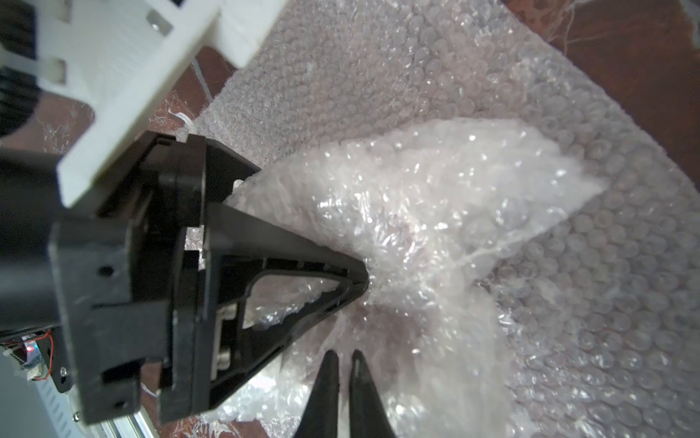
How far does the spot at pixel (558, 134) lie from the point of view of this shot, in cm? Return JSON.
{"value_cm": 14.7}
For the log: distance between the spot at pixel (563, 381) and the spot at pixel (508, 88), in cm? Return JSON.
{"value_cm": 16.9}
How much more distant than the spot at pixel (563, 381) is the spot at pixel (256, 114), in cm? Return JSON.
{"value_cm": 7.3}
